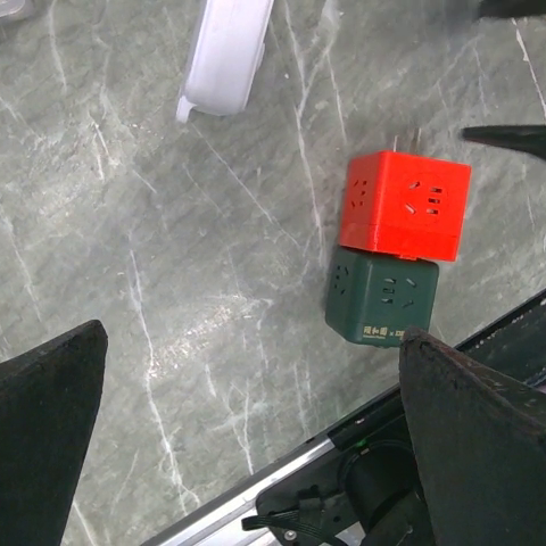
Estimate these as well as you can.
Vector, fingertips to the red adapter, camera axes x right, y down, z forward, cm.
(8.4, -6.6, 13.6)

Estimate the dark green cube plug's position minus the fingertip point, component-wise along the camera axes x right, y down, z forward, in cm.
(7.3, -1.2, 15.2)

